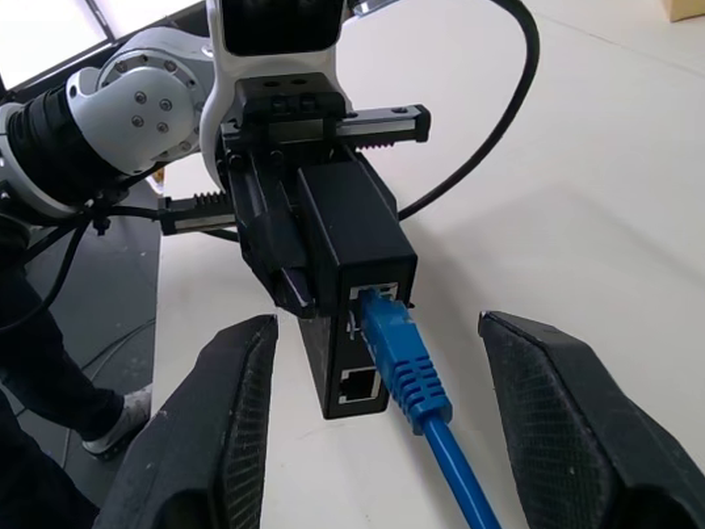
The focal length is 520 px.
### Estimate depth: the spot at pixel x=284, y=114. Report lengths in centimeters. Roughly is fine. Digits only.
16

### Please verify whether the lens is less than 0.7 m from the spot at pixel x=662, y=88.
yes

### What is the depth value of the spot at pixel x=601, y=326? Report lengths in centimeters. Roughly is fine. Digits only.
23

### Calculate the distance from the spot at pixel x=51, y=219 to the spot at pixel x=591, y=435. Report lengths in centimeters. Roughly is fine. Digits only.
28

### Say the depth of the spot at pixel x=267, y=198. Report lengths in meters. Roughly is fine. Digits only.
0.14

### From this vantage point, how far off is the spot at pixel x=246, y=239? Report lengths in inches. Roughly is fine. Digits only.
6

